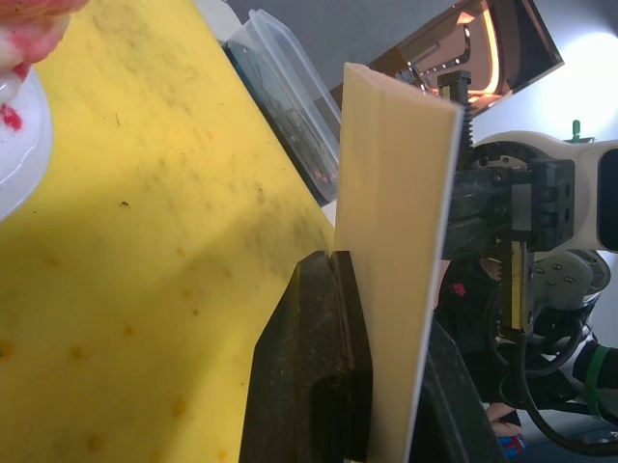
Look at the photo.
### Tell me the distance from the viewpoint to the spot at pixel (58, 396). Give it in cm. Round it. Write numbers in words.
Nine centimetres.

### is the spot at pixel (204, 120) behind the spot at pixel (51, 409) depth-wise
Yes.

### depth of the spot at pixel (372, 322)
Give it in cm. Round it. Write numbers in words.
Six centimetres.

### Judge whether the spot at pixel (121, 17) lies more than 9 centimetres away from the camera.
Yes.

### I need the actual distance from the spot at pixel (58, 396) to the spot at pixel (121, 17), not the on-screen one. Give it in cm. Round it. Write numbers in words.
Twenty-one centimetres.

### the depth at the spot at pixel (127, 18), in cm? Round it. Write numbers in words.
Twenty-two centimetres.

